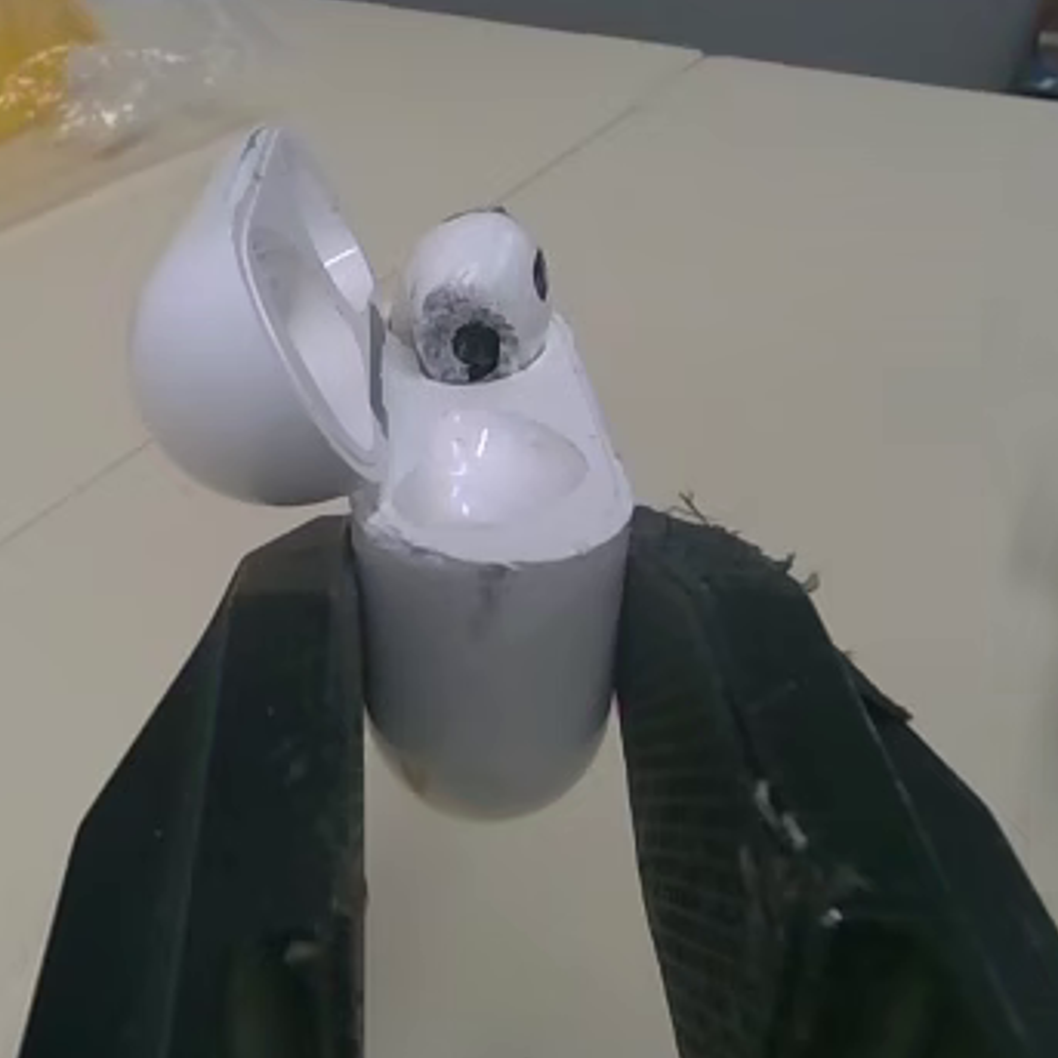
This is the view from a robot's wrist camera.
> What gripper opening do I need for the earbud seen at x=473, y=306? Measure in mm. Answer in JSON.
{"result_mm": 11}
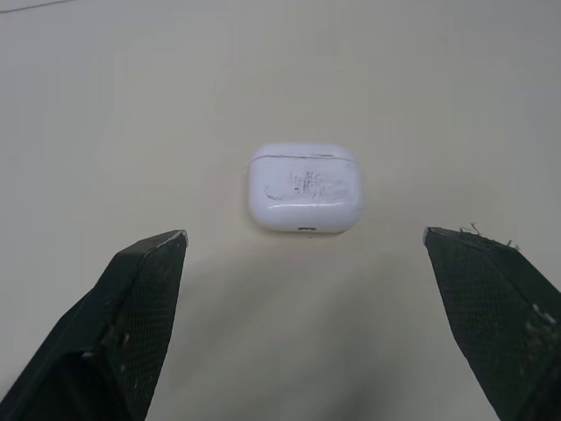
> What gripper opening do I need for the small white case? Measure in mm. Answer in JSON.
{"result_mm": 48}
